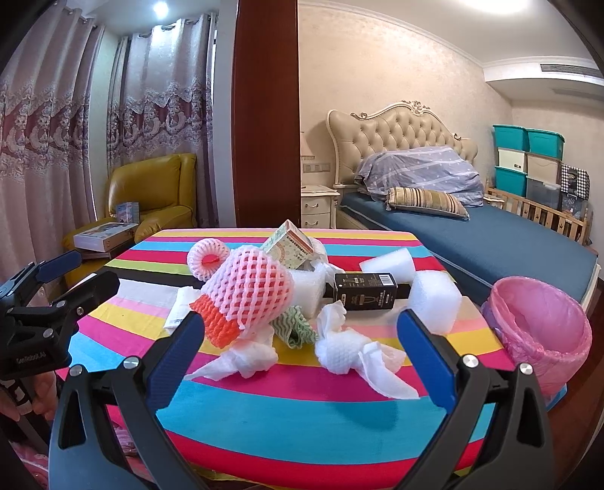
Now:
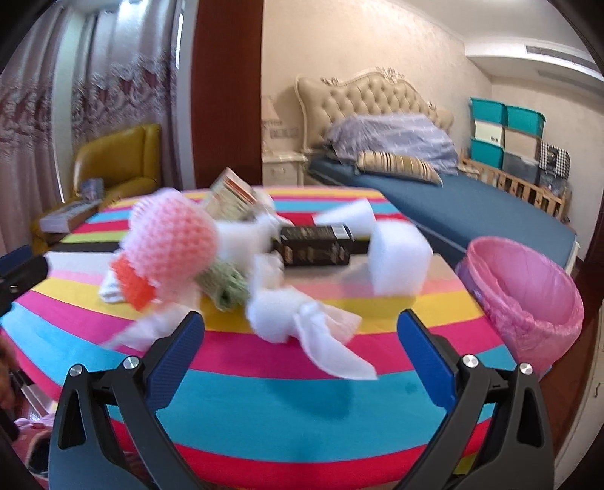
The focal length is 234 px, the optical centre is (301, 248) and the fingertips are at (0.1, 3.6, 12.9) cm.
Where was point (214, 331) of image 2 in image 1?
[284, 364]
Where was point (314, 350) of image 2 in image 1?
[373, 379]
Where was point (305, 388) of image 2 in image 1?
[363, 408]
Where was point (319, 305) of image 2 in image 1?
[377, 345]
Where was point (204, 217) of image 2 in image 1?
[284, 271]
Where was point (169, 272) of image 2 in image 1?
[254, 317]
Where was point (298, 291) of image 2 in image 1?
[357, 332]
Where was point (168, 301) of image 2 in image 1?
[247, 340]
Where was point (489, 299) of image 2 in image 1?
[507, 334]
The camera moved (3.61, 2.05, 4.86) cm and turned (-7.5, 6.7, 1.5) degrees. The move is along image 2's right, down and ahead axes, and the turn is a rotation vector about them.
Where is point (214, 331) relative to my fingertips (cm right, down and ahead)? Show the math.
Match in image 1: (284, 364)
Lens distortion: too large to triangulate
Depth ≈ 19.7 cm
Right of the camera ≈ -8.1 cm
Down from the camera ≈ 7.7 cm
From the fingertips = (right, down, depth) - fingertips = (-8.1, 7.7, 19.7) - (0.1, 3.6, 12.9) = (-8.2, 4.1, 6.8) cm
Between the fingers? no
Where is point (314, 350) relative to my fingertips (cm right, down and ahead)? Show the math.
Match in image 1: (373, 379)
Lens distortion: too large to triangulate
Depth ≈ 15.7 cm
Right of the camera ≈ 0.9 cm
Down from the camera ≈ 7.4 cm
From the fingertips = (right, down, depth) - fingertips = (0.9, 7.4, 15.7) - (0.1, 3.6, 12.9) = (0.8, 3.8, 2.8) cm
Between the fingers? no
